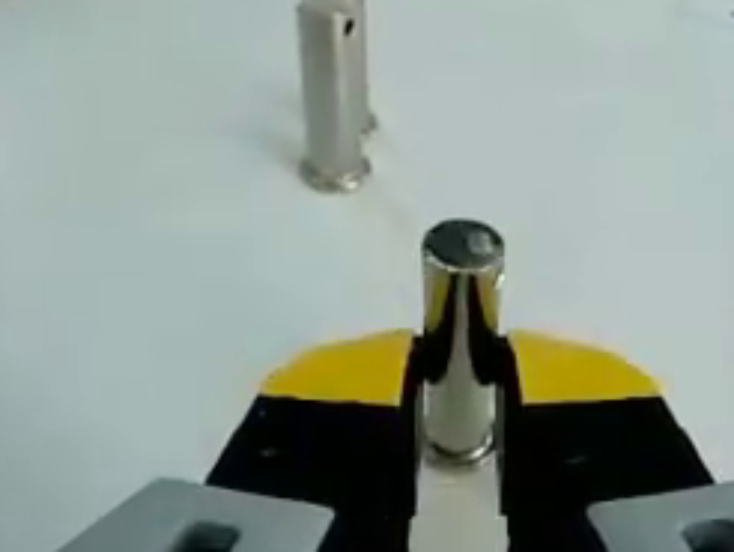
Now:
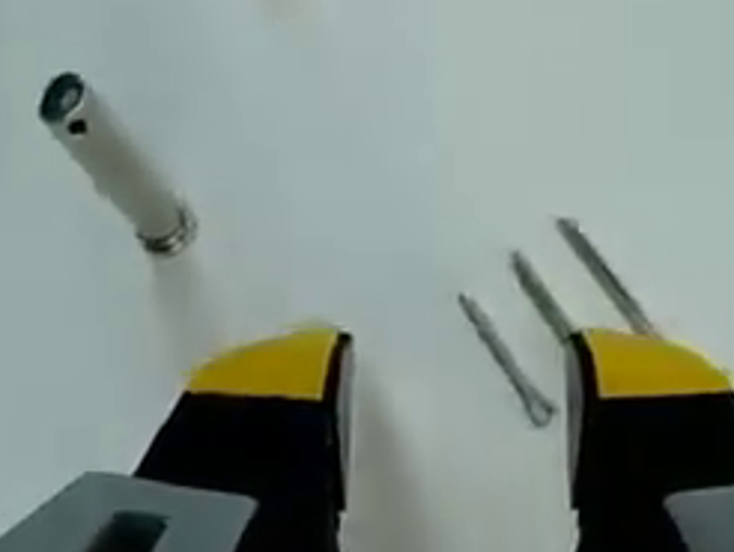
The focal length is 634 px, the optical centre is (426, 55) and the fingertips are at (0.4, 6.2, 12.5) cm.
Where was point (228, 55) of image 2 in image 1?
[351, 259]
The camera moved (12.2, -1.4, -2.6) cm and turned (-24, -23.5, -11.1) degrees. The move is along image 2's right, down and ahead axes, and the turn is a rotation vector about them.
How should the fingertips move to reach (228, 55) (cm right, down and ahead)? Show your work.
In image 1: (351, 259)
Lens distortion: small
Corrected for the turn = (351, 259) rotated by (24, 23.5, 11.1) degrees = (605, -6)
Parallax in x = 605 − 228 = 377 px
Pixels from centre = 605 − 426 = 179 px
Depth = (focal length × move right − pixels from centre × move ahead) ÷ parallax = (634 × 12.2 − 179 × (-2.6)) ÷ 377 = (7734.8 − (-465.4)) ÷ 377 = 8200.2 ÷ 377 = 21.8 cm
Right of the camera ≈ -7.1 cm
Down from the camera ≈ 0.0 cm
From the fingertips = (right, down, depth) − fingertips = (-7.1, 0.0, 21.8) − (0.4, 6.2, 12.5) = (-7.5, -6.2, 9.3) cm
Would closing now pinch that exact spot? no
